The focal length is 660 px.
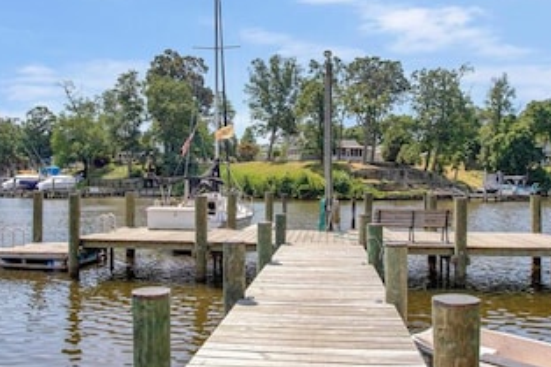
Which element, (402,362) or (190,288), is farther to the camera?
(190,288)

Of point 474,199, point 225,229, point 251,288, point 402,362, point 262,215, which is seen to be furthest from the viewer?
point 474,199

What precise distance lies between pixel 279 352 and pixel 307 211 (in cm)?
4513

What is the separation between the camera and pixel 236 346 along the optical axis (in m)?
7.72

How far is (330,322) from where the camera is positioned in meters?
8.98

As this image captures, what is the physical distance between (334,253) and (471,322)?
10416mm

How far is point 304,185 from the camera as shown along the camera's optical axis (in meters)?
69.5

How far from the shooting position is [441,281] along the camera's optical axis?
61.9 ft

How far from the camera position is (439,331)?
546cm

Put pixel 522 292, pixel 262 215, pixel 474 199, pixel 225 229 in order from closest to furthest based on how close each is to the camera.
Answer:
pixel 522 292
pixel 225 229
pixel 262 215
pixel 474 199

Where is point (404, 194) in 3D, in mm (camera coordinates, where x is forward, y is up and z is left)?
(70711, -1121, -13661)

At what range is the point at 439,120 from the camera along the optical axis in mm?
79915

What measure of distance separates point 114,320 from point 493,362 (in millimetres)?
8506

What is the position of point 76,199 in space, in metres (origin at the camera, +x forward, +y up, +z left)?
(18.13, -0.43, 5.45)

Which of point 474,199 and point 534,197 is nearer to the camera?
point 534,197

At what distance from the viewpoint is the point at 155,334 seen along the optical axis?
584 cm

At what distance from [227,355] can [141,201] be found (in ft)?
203

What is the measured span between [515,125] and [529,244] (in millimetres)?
64775

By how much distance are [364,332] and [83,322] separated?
8038mm

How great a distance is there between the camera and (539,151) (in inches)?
3052

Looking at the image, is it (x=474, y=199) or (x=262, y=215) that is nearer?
(x=262, y=215)

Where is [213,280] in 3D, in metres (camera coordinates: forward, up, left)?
(19.17, -2.78, 1.80)

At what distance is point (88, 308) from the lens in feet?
51.9
